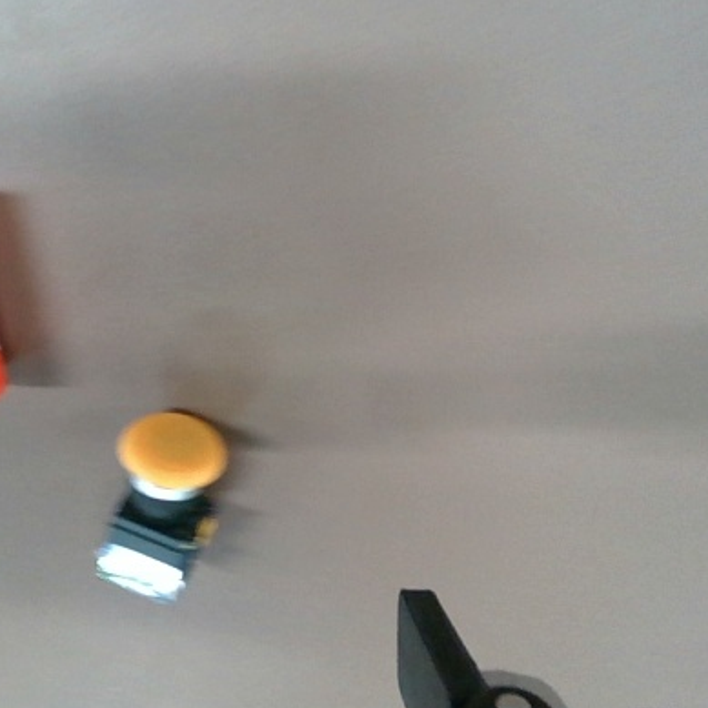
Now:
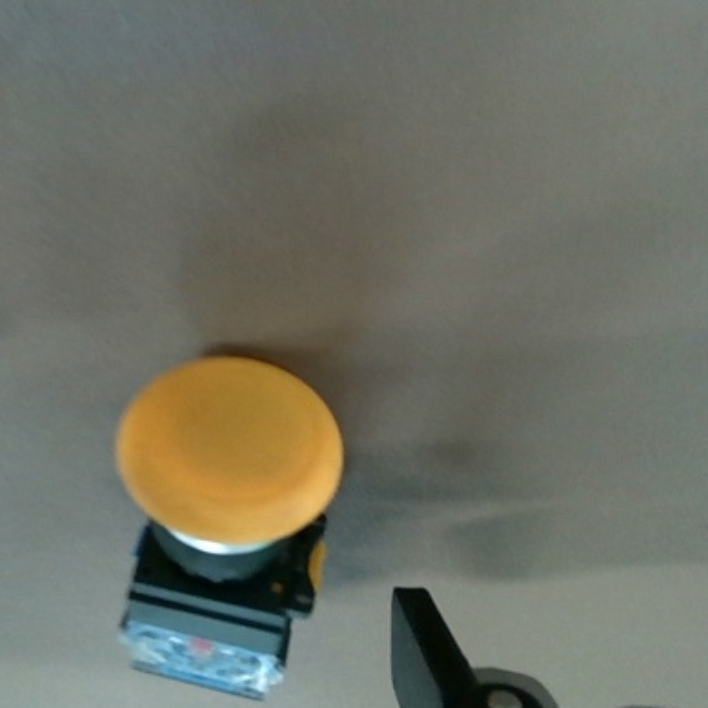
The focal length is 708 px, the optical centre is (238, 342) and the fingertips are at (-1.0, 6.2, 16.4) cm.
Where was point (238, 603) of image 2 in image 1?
[163, 533]
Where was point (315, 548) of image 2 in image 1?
[206, 519]
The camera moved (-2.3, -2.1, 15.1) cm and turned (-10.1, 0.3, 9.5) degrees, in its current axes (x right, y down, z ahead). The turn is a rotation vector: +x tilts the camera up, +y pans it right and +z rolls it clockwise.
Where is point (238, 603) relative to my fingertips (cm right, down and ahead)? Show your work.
Same point in image 1: (163, 533)
Lens distortion: small
With the camera's turn undone = (163, 533) rotated by (10.1, -0.3, -9.5) degrees = (183, 414)
Parallax in y = 414 − 603 = -189 px
Pixels from centre = 414 − 342 = 72 px
Depth = (focal length × move down − pixels from centre × move ahead) ÷ parallax = (708 × (-2.1) − 72 × 15.1) ÷ (-189) = (-1486.8 − 1087.2) ÷ (-189) = -2574 ÷ (-189) = 13.6 cm
Right of the camera = (x − centre x) × depth ÷ focal length = (238 − 238) × 13.6 ÷ 708 = 0.0 cm
Down from the camera = (y − centre y) × depth ÷ focal length = (603 − 342) × 13.6 ÷ 708 = 5.0 cm
Offset = (right, down, depth) − fingertips = (0.0, 5.0, 13.6) − (-1.0, 6.2, 16.4) = (1.0, -1.2, -2.8) cm
If I closed now, would that point be between the fingertips? maybe
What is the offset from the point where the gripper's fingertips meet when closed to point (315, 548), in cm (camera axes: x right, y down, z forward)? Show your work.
Same point in image 1: (206, 519)
Lens distortion: small
With the camera's turn undone = (206, 519) rotated by (10.1, -0.3, -9.5) degrees = (222, 394)
Parallax in y = 394 − 548 = -154 px
Pixels from centre = 394 − 342 = 52 px
Depth = (focal length × move down − pixels from centre × move ahead) ÷ parallax = (708 × (-2.1) − 52 × 15.1) ÷ (-154) = (-1486.8 − 785.2) ÷ (-154) = -2272 ÷ (-154) = 14.8 cm
Right of the camera = (x − centre x) × depth ÷ focal length = (315 − 238) × 14.8 ÷ 708 = 1.6 cm
Down from the camera = (y − centre y) × depth ÷ focal length = (548 − 342) × 14.8 ÷ 708 = 4.3 cm
Offset = (right, down, depth) − fingertips = (1.6, 4.3, 14.8) − (-1.0, 6.2, 16.4) = (2.6, -1.9, -1.6) cm
If I closed now, would that point be between the fingertips? no
